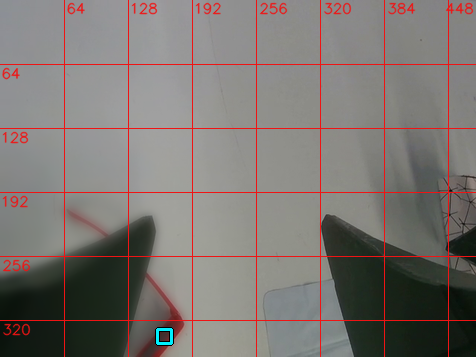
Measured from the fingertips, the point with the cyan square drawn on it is 17.7 cm away.
